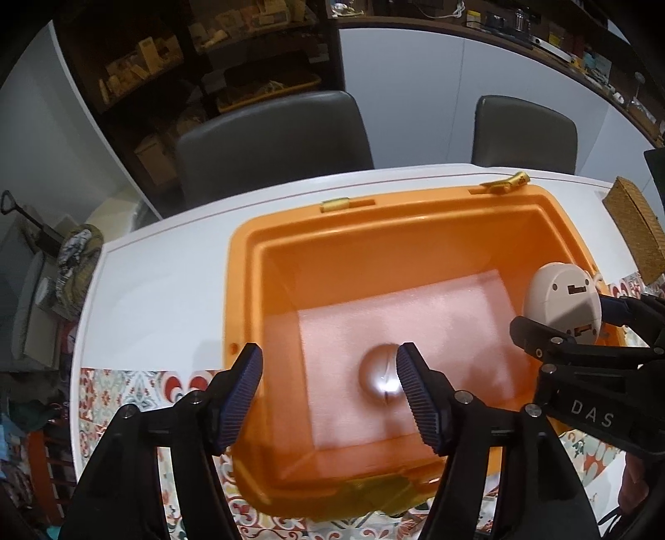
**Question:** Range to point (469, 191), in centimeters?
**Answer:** Its depth is about 17.5 cm.

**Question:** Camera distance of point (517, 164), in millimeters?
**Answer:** The camera is 398 mm from point (517, 164).

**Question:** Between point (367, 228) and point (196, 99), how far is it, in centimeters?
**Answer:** They're about 129.6 cm apart.

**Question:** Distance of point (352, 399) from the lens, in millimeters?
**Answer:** The depth is 237 mm.

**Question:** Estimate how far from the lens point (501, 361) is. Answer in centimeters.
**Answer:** 22.8 cm from the camera.

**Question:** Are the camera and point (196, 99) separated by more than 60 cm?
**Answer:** yes

